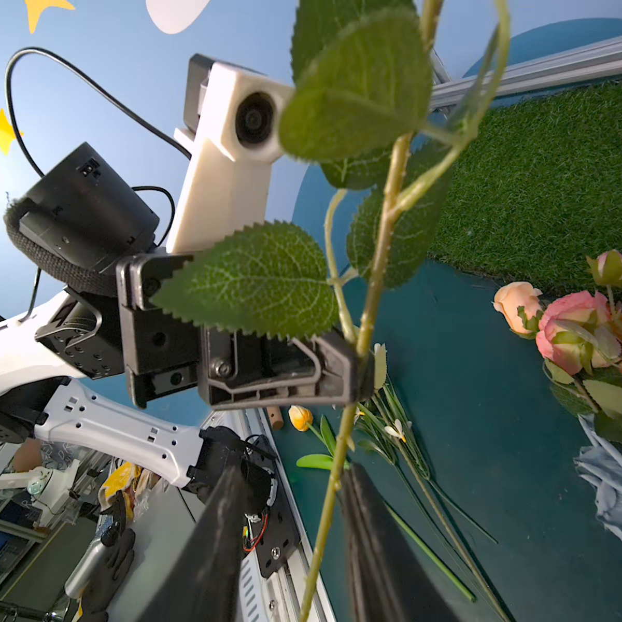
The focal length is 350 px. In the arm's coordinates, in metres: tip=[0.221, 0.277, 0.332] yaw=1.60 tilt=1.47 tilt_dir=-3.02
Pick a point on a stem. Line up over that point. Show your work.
Stem: at (470, 592)
Going straight down, the gripper lands: below the picture
Error right in the picture: about -0.071 m
Error up in the picture: about 0.067 m
Picture right, in the arm's axes = (cos(yaw), sin(yaw)) = (cos(1.60), sin(1.60)) = (-0.029, 1.000)
Picture up, in the arm's axes = (-sin(yaw), cos(yaw)) = (-1.000, -0.029)
Move = error right * picture right + error up * picture up = -0.071 * (-0.029, 1.000) + 0.067 * (-1.000, -0.029) = (-0.065, -0.073) m
Target = tip + move = (0.221, 0.277) + (-0.065, -0.073) = (0.156, 0.204) m
Distance to move = sqrt((-0.065)^2 + (-0.073)^2) = 0.098 m
Lined up before moving (within 0.02 m)? 0.098 >= 0.02, so no
